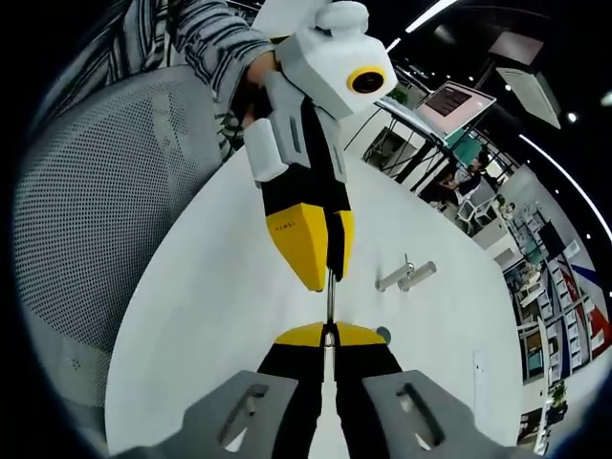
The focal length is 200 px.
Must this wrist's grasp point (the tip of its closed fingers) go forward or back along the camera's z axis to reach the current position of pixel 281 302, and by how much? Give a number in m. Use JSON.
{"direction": "forward", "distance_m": 0.075}

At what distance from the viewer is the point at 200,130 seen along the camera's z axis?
21.7 cm

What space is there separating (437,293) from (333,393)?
0.28m

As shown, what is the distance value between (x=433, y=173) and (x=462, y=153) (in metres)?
0.58

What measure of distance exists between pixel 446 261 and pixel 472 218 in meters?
3.28

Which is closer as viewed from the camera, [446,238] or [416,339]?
[416,339]

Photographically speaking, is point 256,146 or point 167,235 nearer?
point 256,146

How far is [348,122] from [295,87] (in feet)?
6.54

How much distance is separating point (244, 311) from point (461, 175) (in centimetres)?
248.7

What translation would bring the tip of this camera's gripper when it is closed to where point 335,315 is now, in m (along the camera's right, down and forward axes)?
(0.015, 0.031, 0.093)

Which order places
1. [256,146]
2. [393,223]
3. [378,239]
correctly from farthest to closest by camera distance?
[393,223] > [378,239] > [256,146]

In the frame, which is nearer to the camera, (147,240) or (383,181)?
(147,240)

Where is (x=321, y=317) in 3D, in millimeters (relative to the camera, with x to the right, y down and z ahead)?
(4, 92, 209)

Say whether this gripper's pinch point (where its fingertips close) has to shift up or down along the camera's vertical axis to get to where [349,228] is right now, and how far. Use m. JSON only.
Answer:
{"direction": "up", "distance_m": 0.066}

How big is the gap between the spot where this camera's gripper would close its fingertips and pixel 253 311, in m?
0.09

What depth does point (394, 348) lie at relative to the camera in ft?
0.73

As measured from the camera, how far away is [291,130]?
10.0 cm

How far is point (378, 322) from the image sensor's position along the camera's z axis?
237 millimetres

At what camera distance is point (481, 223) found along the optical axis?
264.9 cm

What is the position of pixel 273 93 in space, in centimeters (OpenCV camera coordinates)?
(-2.5, -7.9, 9.1)

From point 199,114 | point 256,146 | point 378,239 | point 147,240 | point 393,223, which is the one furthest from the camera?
point 393,223

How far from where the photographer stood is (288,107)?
101mm

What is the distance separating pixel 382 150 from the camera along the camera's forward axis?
7.490ft

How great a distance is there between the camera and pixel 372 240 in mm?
326

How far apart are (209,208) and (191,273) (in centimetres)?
8.7

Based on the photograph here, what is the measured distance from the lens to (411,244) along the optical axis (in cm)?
37.8

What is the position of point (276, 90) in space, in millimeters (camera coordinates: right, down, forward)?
(-24, -82, 93)
